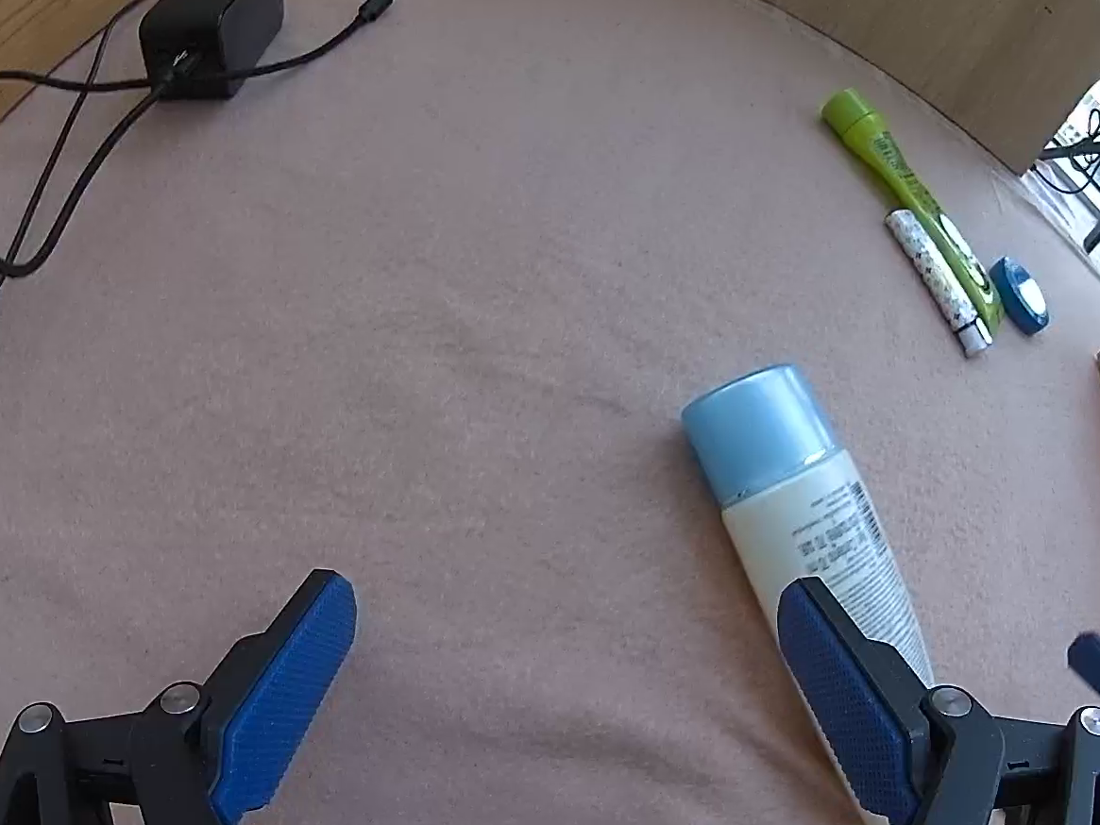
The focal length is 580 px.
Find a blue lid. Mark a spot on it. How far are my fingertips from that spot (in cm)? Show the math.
Where the fingertips would meet: at (566, 564), depth ≈ 13.1 cm
Blue lid: at (761, 428), depth ≈ 14.2 cm
Ahead = object depth - fingertip depth = 14.2 - 13.1 = 1.1 cm
Right of the fingertips ≈ 4.9 cm
Down from the fingertips ≈ -3.1 cm
Total distance = √(ahead² + right² + down²) = √(1.1² + 4.9² + (-3.1)²) = 5.9 cm
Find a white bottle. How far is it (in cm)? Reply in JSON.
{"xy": [798, 513], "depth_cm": 13.5}
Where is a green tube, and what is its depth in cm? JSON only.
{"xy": [850, 116], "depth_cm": 25.6}
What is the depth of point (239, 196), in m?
0.157
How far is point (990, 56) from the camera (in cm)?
31.3
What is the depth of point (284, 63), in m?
0.178
